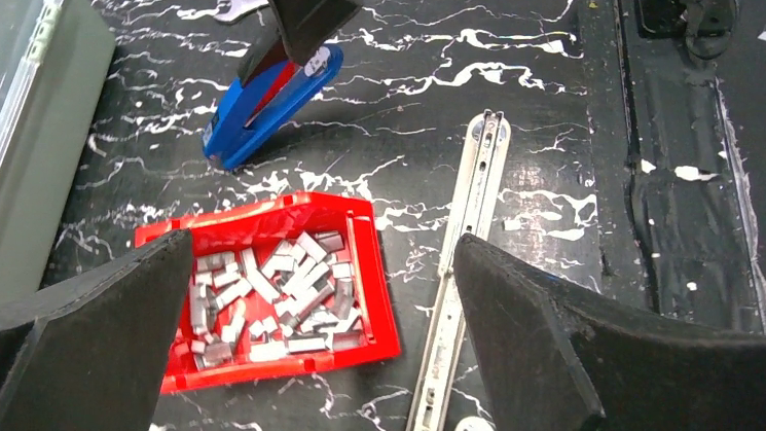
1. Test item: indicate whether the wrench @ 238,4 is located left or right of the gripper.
Measured against the claw, the wrench @ 238,4 lies left.
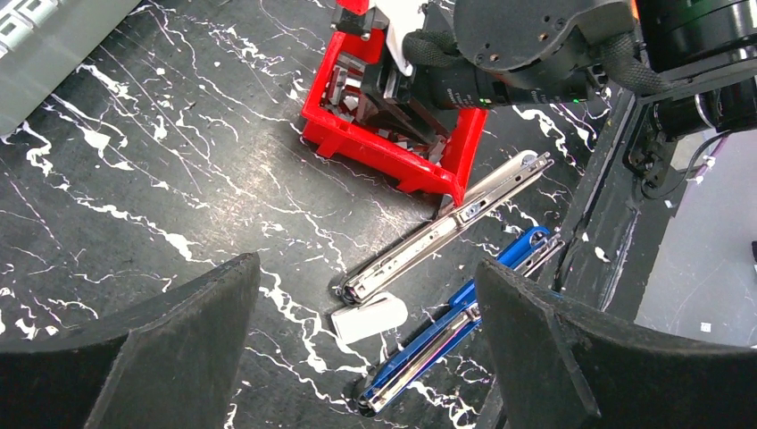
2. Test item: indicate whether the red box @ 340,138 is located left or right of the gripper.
Measured against the claw, the red box @ 340,138 lies left.
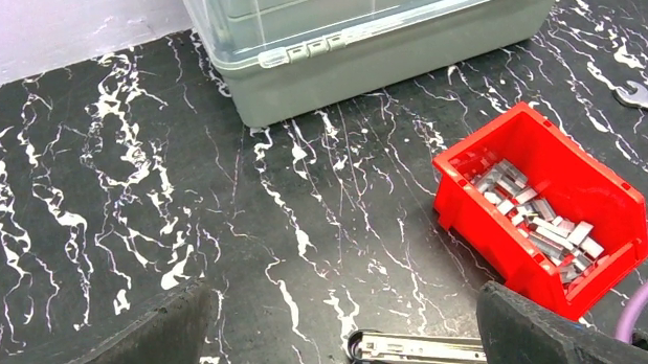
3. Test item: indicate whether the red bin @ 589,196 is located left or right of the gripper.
Measured against the claw, the red bin @ 589,196 lies right.
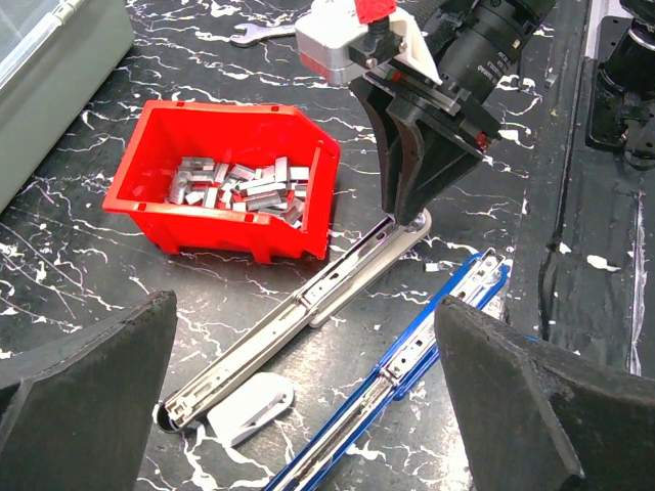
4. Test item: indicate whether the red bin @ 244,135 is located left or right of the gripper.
Measured against the claw, the red bin @ 244,135 lies left.
